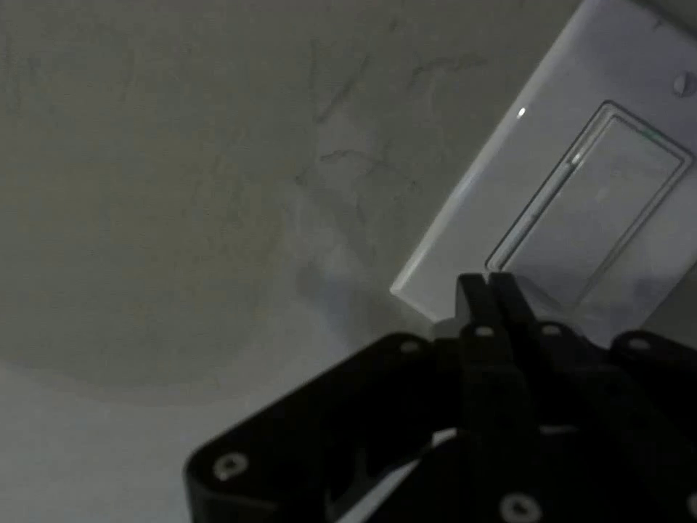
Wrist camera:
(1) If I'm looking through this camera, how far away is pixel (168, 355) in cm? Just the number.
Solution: 23.6
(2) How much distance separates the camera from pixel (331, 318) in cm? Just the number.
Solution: 21.1
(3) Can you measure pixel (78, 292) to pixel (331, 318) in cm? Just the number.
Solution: 11.2
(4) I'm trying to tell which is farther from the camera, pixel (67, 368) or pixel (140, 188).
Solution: pixel (67, 368)
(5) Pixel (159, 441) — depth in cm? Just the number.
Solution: 25.0
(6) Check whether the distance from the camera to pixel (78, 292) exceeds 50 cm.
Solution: No.
